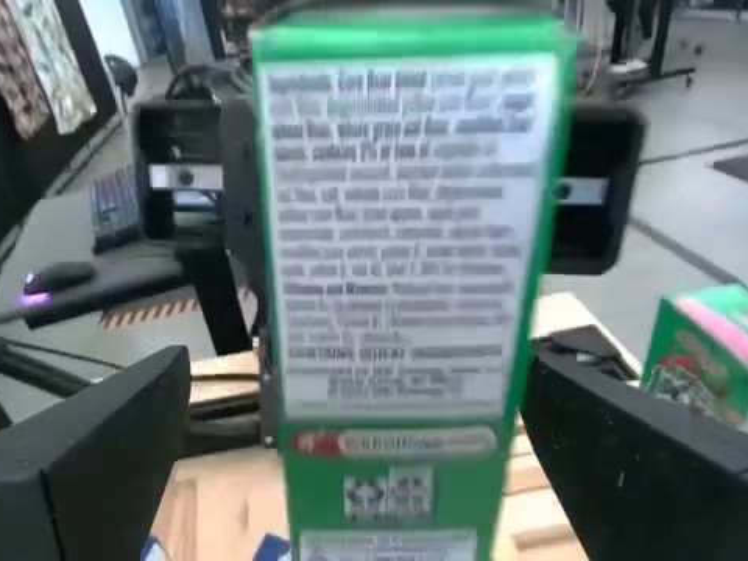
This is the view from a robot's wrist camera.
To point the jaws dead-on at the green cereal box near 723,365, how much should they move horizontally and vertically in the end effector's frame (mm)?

It's 195 mm right and 69 mm down.

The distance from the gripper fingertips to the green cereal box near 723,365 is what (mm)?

That's about 240 mm.

